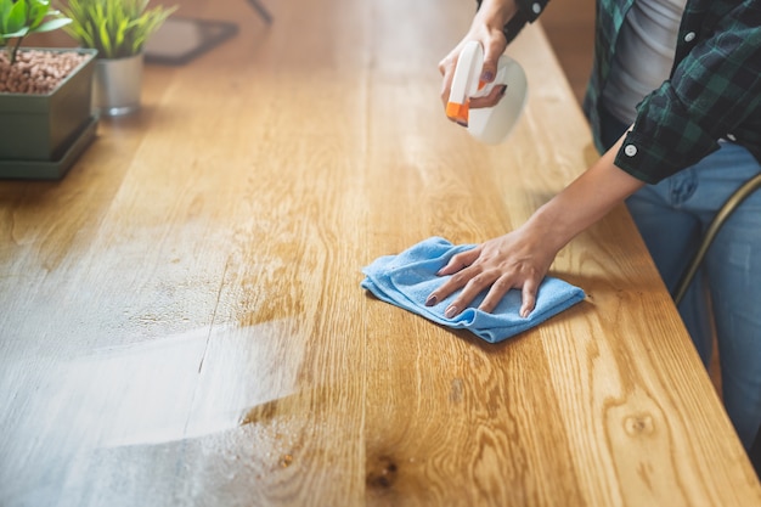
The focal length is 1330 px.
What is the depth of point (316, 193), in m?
2.022
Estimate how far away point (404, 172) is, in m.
2.109
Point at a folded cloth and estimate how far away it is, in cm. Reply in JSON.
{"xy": [422, 281], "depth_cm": 177.8}
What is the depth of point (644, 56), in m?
2.003
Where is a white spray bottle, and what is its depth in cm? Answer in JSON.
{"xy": [474, 88], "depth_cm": 190.6}
